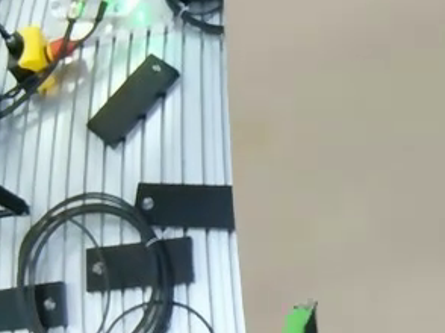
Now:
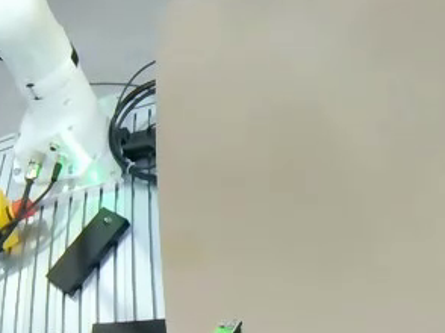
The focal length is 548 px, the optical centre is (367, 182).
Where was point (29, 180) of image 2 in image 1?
[71, 20]
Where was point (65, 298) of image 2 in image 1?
[107, 150]
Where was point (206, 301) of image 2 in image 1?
[277, 192]
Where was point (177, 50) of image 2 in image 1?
out of view
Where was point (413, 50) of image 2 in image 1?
out of view
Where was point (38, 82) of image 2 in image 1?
out of view
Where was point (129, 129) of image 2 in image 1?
out of view
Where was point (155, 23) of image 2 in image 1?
out of view
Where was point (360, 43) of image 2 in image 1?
out of view
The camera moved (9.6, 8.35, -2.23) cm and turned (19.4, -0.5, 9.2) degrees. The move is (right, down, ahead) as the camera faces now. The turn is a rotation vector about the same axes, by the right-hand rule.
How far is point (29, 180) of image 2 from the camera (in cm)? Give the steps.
In image 1: (71, 20)
Lens distortion: too large to triangulate
Depth by eye ≈ 78.1 cm
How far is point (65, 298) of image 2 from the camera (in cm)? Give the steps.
In image 1: (107, 150)
Lens distortion: too large to triangulate
Depth by eye ≈ 71.4 cm
